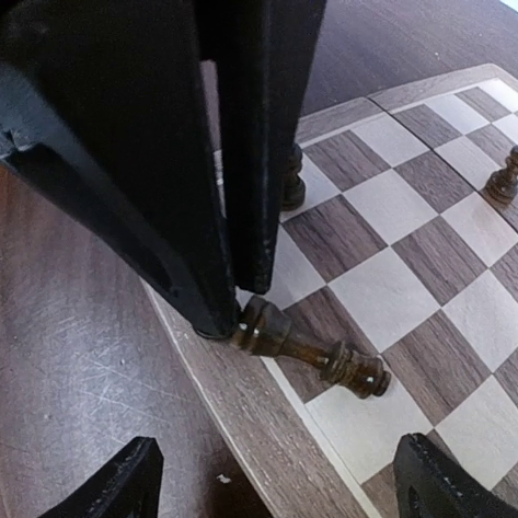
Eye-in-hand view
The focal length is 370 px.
Input: How long is a straight line from the fingertips to the small dark brown turned pawn near (502, 185), in mm? Reply in plain English.
Output: Around 144 mm, I'd say.
